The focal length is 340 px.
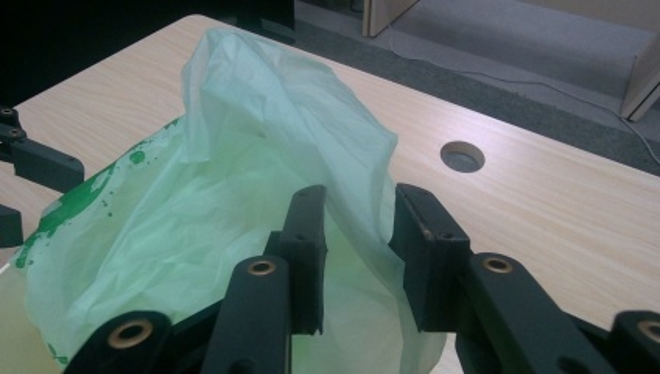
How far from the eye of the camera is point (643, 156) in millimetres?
1244

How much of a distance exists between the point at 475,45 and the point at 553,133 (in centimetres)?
66.6

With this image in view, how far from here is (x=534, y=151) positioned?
1.286 feet

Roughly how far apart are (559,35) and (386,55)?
3.146 ft

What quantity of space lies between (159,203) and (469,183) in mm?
305

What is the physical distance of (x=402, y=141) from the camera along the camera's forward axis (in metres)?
0.407

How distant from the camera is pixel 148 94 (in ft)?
1.563

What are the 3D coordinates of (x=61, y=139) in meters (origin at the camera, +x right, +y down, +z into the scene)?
(-0.339, -0.061, 0.424)

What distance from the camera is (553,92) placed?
1490 millimetres

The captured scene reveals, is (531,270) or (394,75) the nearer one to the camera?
(531,270)

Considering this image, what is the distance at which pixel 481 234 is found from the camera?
327 mm

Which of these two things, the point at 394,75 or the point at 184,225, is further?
the point at 394,75

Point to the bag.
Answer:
[235,156]

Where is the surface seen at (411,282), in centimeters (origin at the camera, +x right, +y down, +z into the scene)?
(2.0, 2.4, 8.4)

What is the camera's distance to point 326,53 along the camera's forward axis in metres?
1.690

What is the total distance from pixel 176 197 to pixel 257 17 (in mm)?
1629

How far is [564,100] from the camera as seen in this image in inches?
57.25

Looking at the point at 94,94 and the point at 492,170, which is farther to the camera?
the point at 94,94
